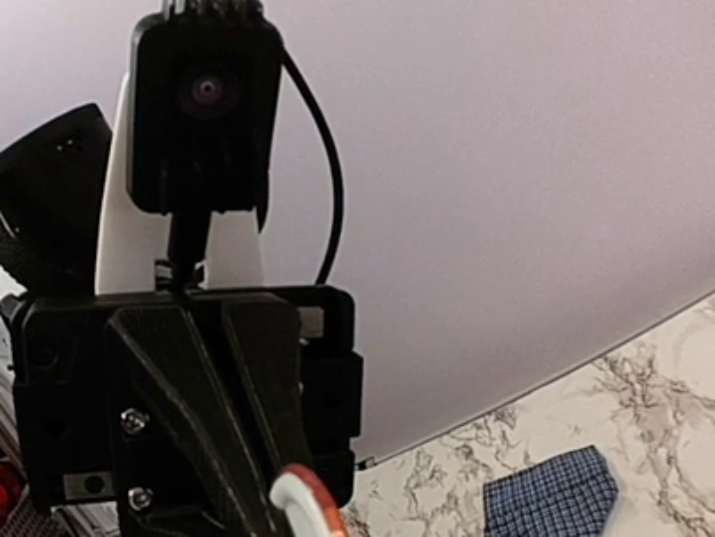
1. Does pixel [65, 357] or pixel [706, 437] sit farther from the camera?
1) pixel [706, 437]
2) pixel [65, 357]
1) pixel [706, 437]
2. Need to know if pixel [97, 339] is further from the camera than pixel [280, 148].
1) Yes
2) No
2) No
3. Tell me how far it is between pixel [706, 437] and pixel [97, 339].
1) 0.789 m
2) 0.260 m
3) 0.453 m
4) 1.374 m
3) 0.453 m
4. What's the as-the-crow-flies distance from pixel [302, 198] to pixel [280, 148]?
1) 0.054 m
2) 0.037 m
1) 0.054 m
5. what is distance of pixel [558, 93] to the camera
1) 0.325 m
2) 0.600 m
3) 1.110 m
2) 0.600 m
